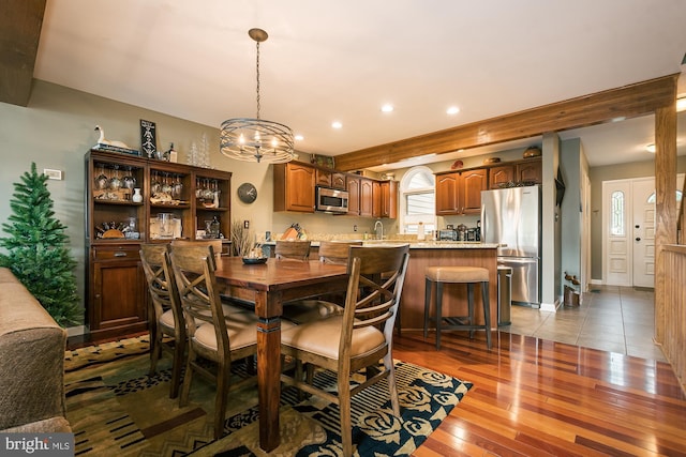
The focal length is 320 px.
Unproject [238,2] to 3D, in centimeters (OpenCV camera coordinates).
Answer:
(-69, -148, 207)

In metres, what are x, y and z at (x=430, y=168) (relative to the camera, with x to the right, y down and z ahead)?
(1.83, -1.26, 6.62)

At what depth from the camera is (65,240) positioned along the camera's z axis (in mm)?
3188

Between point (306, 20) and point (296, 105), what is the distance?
1512mm

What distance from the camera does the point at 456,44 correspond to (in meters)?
2.51

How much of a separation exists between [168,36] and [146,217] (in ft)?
6.30

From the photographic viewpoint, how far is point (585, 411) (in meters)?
1.85

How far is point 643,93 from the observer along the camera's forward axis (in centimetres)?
313

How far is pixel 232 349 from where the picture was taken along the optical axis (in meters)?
1.64

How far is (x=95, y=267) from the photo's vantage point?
3127mm

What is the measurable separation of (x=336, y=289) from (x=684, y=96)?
424 centimetres

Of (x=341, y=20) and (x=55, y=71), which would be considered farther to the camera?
(x=55, y=71)

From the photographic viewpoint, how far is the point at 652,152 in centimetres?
566

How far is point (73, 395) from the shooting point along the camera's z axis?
199cm

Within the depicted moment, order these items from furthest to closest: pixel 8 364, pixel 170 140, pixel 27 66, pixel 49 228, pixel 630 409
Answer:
pixel 170 140, pixel 49 228, pixel 27 66, pixel 630 409, pixel 8 364

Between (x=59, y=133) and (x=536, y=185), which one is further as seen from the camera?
(x=536, y=185)

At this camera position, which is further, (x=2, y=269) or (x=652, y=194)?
(x=652, y=194)

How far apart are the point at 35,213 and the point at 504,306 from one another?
188 inches

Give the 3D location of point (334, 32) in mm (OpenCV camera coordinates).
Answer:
(-61, -1480, 2383)

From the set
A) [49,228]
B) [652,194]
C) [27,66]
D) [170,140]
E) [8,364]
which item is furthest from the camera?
[652,194]

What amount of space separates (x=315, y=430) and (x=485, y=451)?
32.9 inches

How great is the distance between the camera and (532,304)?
4.55 m

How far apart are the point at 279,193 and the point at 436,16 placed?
3.45 m
